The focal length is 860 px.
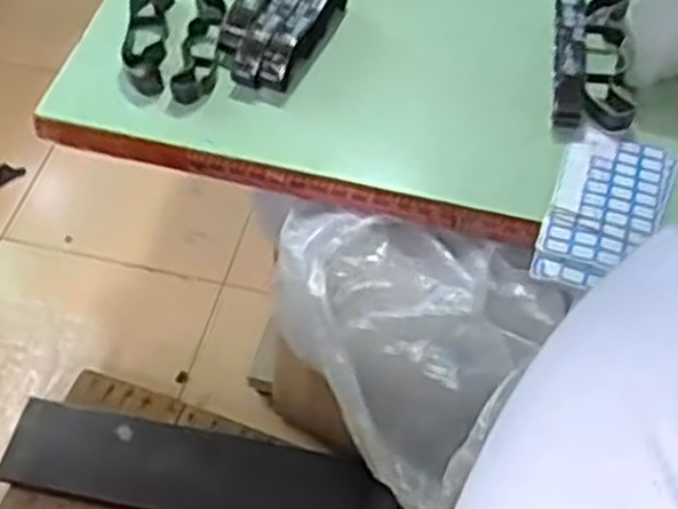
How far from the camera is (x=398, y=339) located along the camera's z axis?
1.009m

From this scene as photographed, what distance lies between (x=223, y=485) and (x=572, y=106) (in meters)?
0.848

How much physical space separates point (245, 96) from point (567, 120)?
0.398m

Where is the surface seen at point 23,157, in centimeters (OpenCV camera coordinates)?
(-71.5, -22.0, 199.3)

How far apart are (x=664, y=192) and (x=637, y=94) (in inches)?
5.51

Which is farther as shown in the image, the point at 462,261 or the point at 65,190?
the point at 65,190

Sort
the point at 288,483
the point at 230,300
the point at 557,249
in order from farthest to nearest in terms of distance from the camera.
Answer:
1. the point at 230,300
2. the point at 288,483
3. the point at 557,249

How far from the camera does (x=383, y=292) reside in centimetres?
101.5

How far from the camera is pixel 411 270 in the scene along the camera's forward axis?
3.339 feet

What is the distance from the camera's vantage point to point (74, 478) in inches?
57.35

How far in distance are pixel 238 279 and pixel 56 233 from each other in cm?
41.9

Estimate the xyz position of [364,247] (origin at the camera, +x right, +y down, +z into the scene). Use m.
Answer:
(0.030, -0.008, 1.012)

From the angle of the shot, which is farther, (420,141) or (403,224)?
(420,141)

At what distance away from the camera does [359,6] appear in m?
1.224

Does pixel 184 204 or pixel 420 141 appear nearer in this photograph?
pixel 420 141

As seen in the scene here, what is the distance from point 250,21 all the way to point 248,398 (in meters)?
0.970

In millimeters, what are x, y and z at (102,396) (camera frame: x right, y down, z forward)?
(-432, 259, 1586)

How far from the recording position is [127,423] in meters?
1.523

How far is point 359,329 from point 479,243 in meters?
0.174

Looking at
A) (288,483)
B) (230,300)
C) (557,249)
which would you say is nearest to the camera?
(557,249)

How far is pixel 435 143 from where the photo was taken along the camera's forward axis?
149.3cm

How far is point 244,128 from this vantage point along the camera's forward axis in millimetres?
1109

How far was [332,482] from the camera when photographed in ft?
4.717
